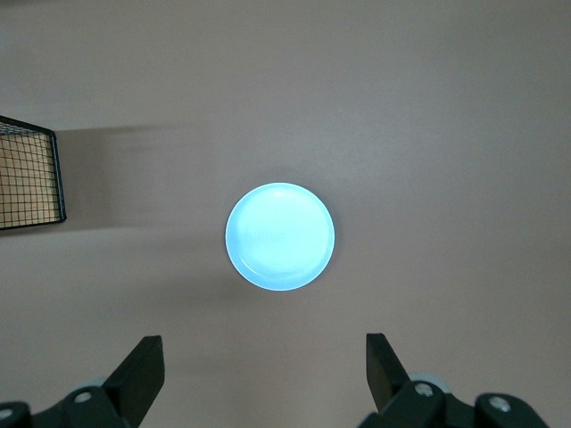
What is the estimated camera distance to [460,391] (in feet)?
2.04

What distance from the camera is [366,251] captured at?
23.77 inches

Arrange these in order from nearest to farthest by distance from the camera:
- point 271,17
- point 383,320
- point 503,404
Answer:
point 503,404 → point 271,17 → point 383,320

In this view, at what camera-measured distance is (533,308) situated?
0.61 meters

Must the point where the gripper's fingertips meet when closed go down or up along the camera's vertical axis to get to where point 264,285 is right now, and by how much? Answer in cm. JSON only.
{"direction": "down", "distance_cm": 6.2}

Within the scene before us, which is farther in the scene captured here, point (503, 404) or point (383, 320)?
point (383, 320)

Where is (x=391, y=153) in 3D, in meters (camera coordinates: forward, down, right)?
(0.588, -0.105, 0.176)

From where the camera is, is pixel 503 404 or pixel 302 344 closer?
pixel 503 404

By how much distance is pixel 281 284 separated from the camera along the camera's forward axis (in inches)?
23.57

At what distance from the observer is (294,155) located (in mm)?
591

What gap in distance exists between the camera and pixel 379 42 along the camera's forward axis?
572mm

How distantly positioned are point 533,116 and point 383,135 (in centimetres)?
25.7

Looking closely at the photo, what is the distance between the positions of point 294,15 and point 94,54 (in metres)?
0.34

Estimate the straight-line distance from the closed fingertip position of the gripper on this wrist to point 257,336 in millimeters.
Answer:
484

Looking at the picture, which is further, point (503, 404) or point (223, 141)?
point (223, 141)

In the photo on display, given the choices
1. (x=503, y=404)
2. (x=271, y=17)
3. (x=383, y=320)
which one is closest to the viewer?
(x=503, y=404)

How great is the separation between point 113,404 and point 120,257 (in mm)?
553

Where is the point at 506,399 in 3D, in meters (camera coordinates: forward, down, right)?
(0.095, 0.051, 0.061)

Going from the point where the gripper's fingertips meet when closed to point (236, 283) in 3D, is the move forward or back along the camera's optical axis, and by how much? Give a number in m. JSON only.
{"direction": "forward", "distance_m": 0.447}

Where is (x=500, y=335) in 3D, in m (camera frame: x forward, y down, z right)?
(0.613, 0.216, 0.381)

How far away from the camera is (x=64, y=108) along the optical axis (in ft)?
1.93

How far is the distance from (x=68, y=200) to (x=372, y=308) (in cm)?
56.9

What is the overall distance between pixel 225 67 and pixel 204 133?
0.12 metres

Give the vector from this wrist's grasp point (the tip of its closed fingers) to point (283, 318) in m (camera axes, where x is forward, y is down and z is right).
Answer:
(0.452, 0.125, 0.003)

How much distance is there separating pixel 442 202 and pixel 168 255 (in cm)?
48.8

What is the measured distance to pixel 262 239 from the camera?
60.4cm

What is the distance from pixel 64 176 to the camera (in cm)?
59.7
